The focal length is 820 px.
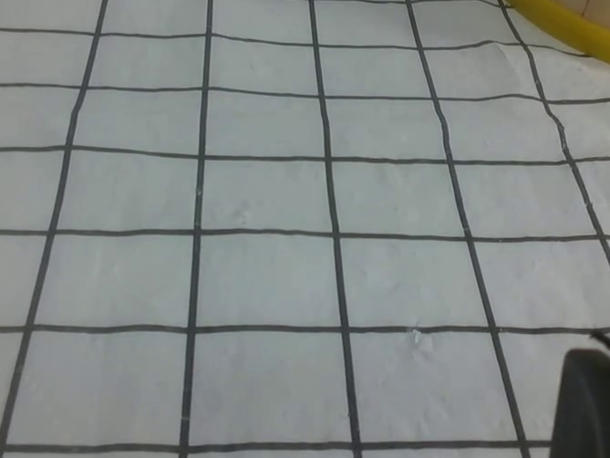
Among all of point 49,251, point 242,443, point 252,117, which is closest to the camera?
point 242,443

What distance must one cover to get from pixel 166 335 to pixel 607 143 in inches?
7.48

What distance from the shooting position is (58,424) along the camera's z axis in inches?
8.86

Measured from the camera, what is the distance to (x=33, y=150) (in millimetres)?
299

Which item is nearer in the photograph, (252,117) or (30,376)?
(30,376)

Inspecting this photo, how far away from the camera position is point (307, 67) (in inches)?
13.60

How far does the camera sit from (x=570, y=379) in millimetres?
113

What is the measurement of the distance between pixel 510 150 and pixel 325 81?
0.266ft

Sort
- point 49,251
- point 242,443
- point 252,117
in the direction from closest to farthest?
point 242,443 < point 49,251 < point 252,117

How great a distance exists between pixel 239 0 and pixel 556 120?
0.153m

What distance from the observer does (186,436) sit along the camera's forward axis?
0.738 ft

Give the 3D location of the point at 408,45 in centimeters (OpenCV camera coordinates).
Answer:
(4.6, -8.2, 36.3)

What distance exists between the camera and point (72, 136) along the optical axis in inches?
12.02

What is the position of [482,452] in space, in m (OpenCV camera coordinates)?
(0.049, 0.061, 0.228)

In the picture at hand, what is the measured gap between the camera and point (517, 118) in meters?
0.331

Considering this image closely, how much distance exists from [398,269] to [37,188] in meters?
0.127

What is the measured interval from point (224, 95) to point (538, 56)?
142mm

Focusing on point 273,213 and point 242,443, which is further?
point 273,213

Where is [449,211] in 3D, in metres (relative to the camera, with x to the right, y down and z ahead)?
(0.052, -0.006, 0.292)

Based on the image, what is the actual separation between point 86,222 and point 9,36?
118mm

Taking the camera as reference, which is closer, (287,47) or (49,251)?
(49,251)

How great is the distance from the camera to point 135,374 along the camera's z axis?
0.777 feet

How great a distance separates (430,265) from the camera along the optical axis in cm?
27.3
